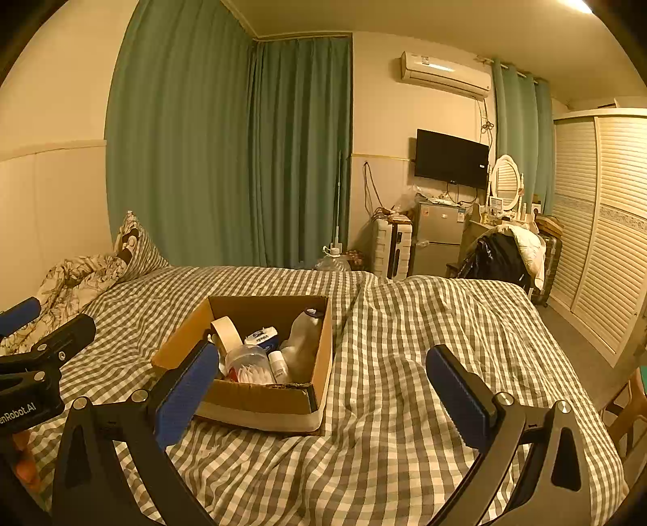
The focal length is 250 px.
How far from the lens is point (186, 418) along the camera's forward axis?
7.2cm

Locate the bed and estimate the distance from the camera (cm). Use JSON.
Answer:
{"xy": [404, 323], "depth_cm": 43.6}

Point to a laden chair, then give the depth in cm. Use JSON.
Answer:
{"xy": [506, 252], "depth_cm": 102.2}

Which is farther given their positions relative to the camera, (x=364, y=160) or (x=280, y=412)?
(x=364, y=160)

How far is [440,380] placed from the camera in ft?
0.296

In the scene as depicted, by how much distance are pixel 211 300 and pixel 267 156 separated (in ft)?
6.807

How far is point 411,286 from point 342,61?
7.760 ft

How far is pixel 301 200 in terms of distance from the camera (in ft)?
7.413

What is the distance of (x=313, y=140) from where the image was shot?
6.695 feet

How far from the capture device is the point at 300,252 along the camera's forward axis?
95.48 inches

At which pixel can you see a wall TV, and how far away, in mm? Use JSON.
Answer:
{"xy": [451, 158], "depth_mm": 1846}

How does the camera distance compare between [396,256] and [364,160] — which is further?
[364,160]

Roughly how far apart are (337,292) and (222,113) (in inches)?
65.90

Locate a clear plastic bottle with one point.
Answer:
[301, 344]

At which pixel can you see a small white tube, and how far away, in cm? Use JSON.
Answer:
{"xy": [277, 364], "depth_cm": 32.1}

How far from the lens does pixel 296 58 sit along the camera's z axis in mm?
1749

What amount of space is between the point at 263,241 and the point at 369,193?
110.6cm

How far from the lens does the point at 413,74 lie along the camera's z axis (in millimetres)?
1579

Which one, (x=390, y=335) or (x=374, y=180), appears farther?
(x=374, y=180)

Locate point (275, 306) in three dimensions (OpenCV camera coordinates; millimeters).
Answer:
(-77, 59, 404)

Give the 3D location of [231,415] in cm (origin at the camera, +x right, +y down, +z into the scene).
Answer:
(-11.2, 17.7, 25.5)

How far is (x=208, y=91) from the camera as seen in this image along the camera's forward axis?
1.193 m

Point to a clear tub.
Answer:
(250,362)
